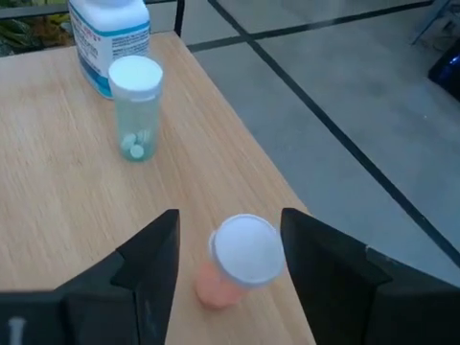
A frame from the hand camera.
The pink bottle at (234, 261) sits 1.4 centimetres from the gripper's fingertips.
